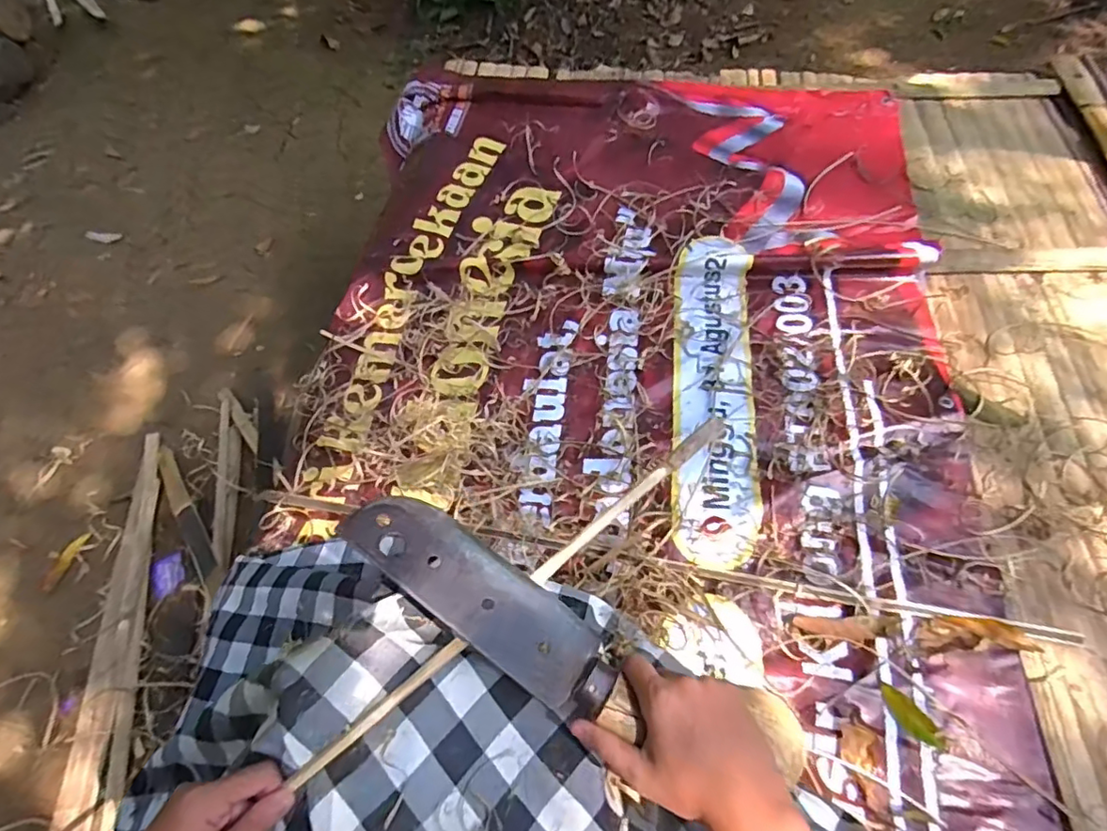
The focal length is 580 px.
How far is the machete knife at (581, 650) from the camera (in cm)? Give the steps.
Edges: (338, 524), (797, 779)
Real size parallel to the image plane ~ 39.1 cm
Size in pixels = sqrt((797 - 338)**2 + (779 - 524)**2) = 525 px
Distance = focal length * real size / size in pixels = 580 * 39.1 / 525 = 43.2 cm
